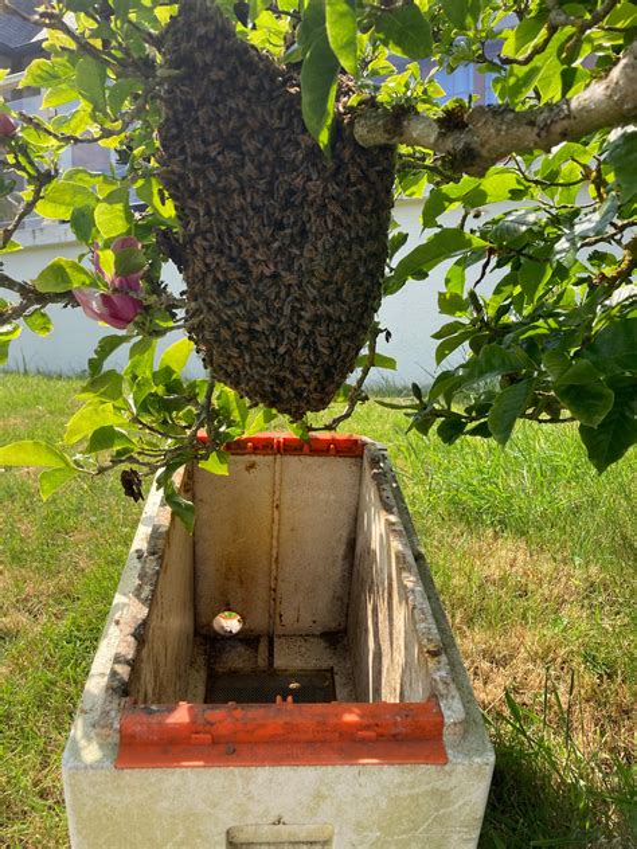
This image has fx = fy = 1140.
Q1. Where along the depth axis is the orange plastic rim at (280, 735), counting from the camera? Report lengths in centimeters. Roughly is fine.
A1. around 89 cm

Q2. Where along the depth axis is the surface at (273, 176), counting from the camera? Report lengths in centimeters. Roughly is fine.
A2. around 87 cm

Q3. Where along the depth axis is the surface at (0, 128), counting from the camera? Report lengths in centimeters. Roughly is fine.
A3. around 96 cm

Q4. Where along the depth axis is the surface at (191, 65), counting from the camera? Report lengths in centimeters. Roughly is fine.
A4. around 84 cm

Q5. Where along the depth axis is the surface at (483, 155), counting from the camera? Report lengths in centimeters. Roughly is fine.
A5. around 78 cm

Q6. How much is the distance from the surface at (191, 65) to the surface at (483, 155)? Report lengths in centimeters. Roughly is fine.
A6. around 23 cm

